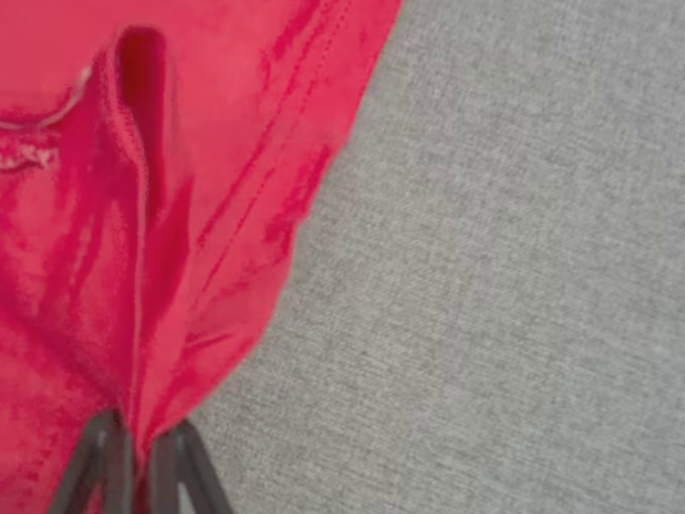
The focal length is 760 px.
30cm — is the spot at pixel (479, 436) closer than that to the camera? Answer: yes
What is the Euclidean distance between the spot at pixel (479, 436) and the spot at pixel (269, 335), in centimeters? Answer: I'd say 5.4cm.
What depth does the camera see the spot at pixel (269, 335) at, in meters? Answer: About 0.183m from the camera.
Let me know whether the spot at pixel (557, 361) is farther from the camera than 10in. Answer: no
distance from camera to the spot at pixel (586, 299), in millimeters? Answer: The depth is 207mm.
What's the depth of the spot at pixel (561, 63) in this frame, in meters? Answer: About 0.229m from the camera.
